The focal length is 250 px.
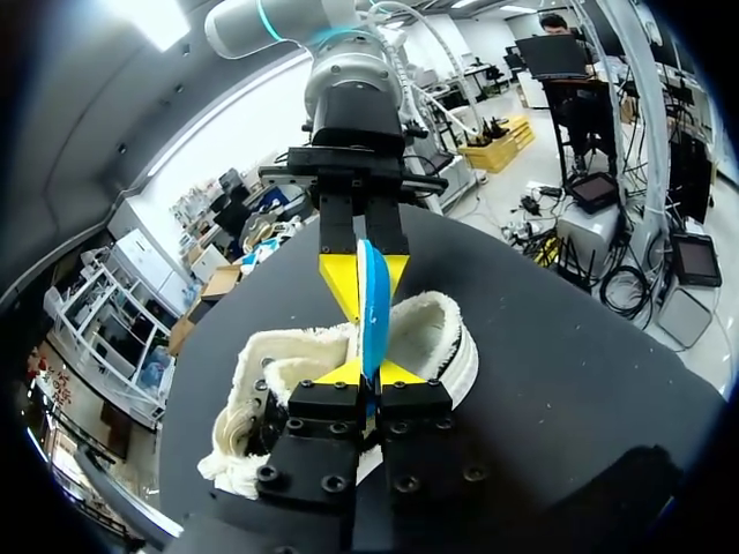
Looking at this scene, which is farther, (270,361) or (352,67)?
(352,67)

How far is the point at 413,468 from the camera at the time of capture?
4.9 centimetres

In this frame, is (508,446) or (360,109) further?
(360,109)

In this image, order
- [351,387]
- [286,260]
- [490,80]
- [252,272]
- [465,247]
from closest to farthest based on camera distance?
[351,387]
[465,247]
[286,260]
[252,272]
[490,80]

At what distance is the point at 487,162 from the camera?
68.74 inches

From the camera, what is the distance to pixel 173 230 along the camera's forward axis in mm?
3585

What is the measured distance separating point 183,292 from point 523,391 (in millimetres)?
4611

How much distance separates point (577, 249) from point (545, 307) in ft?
2.777

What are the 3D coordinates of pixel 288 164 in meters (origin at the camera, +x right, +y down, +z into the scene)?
(-0.054, -0.069, 0.141)

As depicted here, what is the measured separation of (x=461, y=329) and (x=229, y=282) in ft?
4.741

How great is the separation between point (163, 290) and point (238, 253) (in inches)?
61.56

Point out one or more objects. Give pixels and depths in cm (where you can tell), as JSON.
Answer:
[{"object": "blue insole", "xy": [375, 302], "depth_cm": 10.0}, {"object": "shoe", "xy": [438, 335]}]

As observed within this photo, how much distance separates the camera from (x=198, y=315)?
3.779 ft

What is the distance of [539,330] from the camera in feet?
0.476

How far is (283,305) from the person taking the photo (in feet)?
1.188

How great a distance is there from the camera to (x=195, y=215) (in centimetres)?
372.7

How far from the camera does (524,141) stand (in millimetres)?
1867

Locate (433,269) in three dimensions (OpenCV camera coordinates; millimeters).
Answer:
(65, -1, 252)
